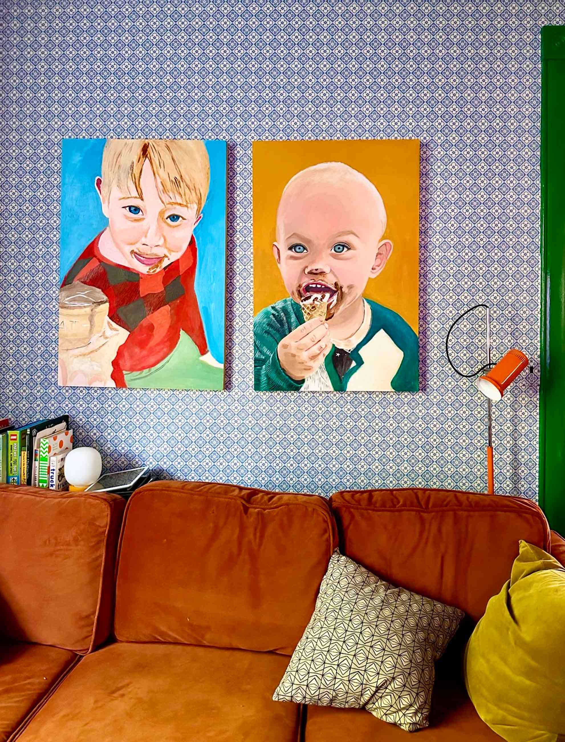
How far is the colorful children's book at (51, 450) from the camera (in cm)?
196.1
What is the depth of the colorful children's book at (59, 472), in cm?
197.9
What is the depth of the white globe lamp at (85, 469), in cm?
194.5
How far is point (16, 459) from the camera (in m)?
1.898
